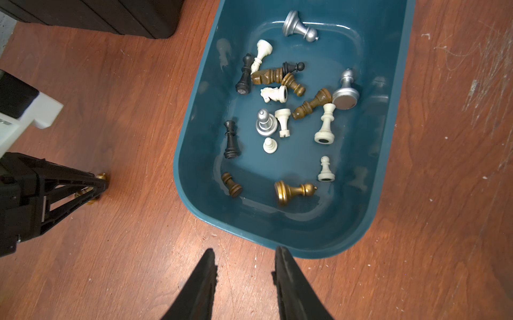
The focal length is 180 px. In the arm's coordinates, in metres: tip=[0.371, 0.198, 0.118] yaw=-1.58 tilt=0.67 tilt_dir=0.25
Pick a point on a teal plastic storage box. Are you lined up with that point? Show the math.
Teal plastic storage box: pixel (185, 177)
Spot straight below the gripper: (261, 240)
Error right in the picture ≈ -0.070 m
Error up in the picture ≈ 0.046 m
Picture right, in the arm's axes = (cos(yaw), sin(yaw)) = (cos(-1.58), sin(-1.58)) = (-0.009, -1.000)
Picture up, in the arm's axes = (-sin(yaw), cos(yaw)) = (1.000, -0.009)
Move = error right × picture right + error up × picture up = -0.070 × (-0.009, -1.000) + 0.046 × (1.000, -0.009) = (0.047, 0.070) m
New position = tip + move = (0.371, 0.198) + (0.047, 0.070) = (0.418, 0.268) m
Length of the move = √(0.047² + 0.070²) = 0.084 m
Lined up (within 0.02 m)? 0.084 ≥ 0.02, so no
